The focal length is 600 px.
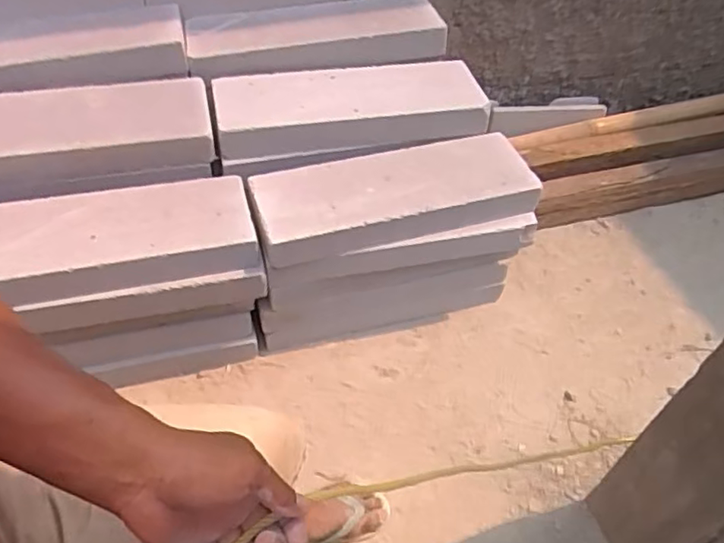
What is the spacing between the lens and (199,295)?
115.5 cm

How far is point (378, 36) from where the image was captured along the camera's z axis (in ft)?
4.538

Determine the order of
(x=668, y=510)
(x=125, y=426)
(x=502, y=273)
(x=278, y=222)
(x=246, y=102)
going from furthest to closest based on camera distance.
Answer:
(x=502, y=273) > (x=246, y=102) > (x=278, y=222) > (x=668, y=510) > (x=125, y=426)

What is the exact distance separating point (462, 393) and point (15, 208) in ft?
3.242

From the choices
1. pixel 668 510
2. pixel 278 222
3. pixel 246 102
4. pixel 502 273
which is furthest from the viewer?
pixel 502 273

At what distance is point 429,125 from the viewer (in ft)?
4.334

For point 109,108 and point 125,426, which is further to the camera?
point 109,108

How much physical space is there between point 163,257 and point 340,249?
330 mm

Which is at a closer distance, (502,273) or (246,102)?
(246,102)

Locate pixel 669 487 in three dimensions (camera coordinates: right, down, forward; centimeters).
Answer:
(48.2, 33.7, 94.7)

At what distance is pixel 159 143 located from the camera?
1.203 metres

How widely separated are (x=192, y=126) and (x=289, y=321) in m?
0.460

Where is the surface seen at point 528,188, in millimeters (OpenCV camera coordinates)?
(356, -180, 1283)

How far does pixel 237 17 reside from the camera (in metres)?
1.445

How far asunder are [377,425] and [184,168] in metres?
0.671

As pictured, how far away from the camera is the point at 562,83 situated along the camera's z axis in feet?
6.280

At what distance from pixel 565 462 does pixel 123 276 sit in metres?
0.948

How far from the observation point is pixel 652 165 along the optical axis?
70.91 inches

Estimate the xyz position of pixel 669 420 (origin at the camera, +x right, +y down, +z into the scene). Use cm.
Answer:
(46.5, 22.4, 91.1)

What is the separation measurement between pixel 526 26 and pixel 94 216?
132.4 centimetres

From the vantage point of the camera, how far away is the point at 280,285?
1.212 m

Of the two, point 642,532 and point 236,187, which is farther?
point 236,187

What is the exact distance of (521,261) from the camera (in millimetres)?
1617
